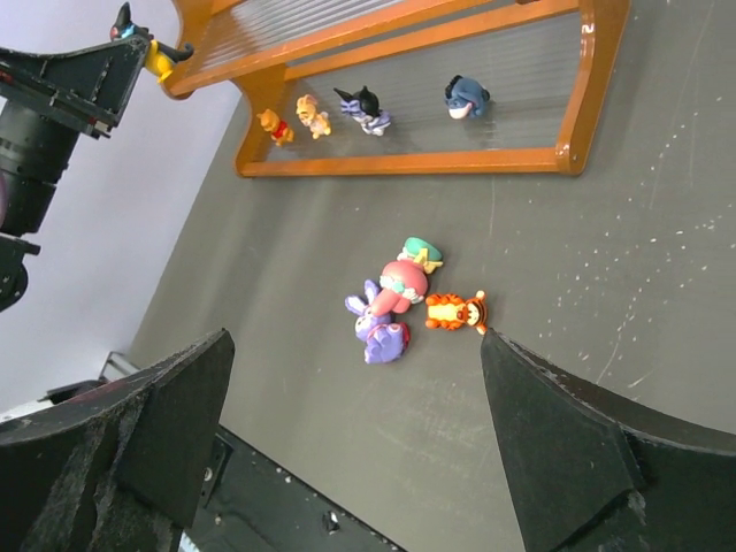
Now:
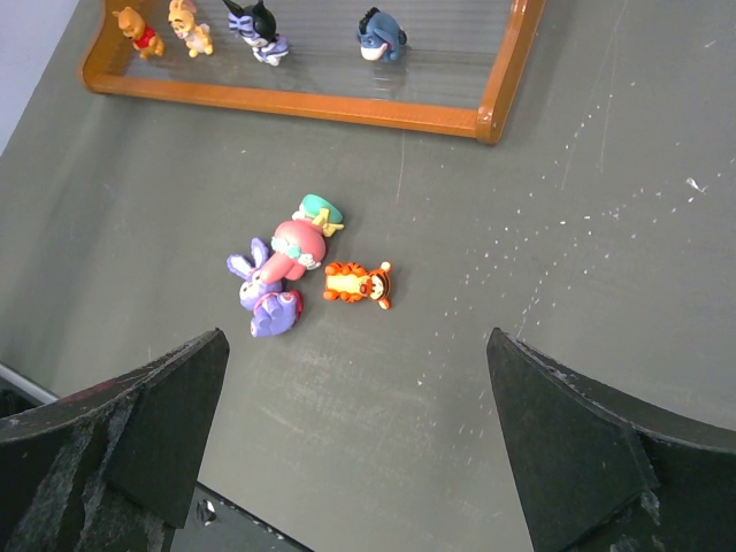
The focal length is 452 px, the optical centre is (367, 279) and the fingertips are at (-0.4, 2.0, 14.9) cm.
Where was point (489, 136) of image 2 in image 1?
[569, 168]
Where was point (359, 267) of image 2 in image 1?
[456, 297]
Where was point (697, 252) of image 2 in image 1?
out of view
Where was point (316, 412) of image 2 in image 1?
[424, 431]
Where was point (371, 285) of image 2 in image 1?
[467, 312]
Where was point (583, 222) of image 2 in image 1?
[676, 237]
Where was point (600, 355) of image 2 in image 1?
[706, 368]
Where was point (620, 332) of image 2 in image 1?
[727, 344]
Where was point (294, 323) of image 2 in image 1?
[403, 351]
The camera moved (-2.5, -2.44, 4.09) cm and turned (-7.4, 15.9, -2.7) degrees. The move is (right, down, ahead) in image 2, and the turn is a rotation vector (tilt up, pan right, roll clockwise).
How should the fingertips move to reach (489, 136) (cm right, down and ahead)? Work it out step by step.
Match in image 1: (569, 168)
Lens distortion: small
Corrected for the turn = (569, 168) rotated by (7.4, -15.9, 2.7) degrees = (443, 122)
Disparity in x = 443 - 489 = -46 px
Pixels from centre = 443 - 367 = 76 px
Depth = (focal length × move right - pixels from centre × move ahead) / disparity = (452 × (-2.5) - 76 × 4.09) / (-46) = (-1130 - 310.84) / (-46) = -1440.84 / (-46) = 31.3 cm
Right of the camera = (x - centre x) × depth / focal length = (489 - 367) × 31.3 / 452 = 8.4 cm
Down from the camera = (y - centre y) × depth / focal length = (136 - 279) × 31.3 / 452 = -9.9 cm
Offset = (right, down, depth) - fingertips = (8.4, -9.9, 31.3) - (-0.4, 2.0, 14.9) = (8.8, -11.9, 16.4) cm
Between the fingers? no
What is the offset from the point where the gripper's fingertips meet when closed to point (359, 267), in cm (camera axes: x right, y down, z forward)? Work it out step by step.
Match in image 1: (456, 297)
Lens distortion: small
Corrected for the turn = (456, 297) rotated by (7.4, -15.9, 2.7) degrees = (330, 239)
Disparity in x = 330 - 359 = -29 px
Pixels from centre = 330 - 367 = -37 px
Depth = (focal length × move right - pixels from centre × move ahead) / disparity = (452 × (-2.5) - (-37) × 4.09) / (-29) = (-1130 - (-151.33)) / (-29) = -978.67 / (-29) = 33.7 cm
Right of the camera = (x - centre x) × depth / focal length = (359 - 367) × 33.7 / 452 = -0.6 cm
Down from the camera = (y - centre y) × depth / focal length = (267 - 279) × 33.7 / 452 = -0.9 cm
Offset = (right, down, depth) - fingertips = (-0.6, -0.9, 33.7) - (-0.4, 2.0, 14.9) = (-0.2, -2.9, 18.8) cm
Between the fingers? no
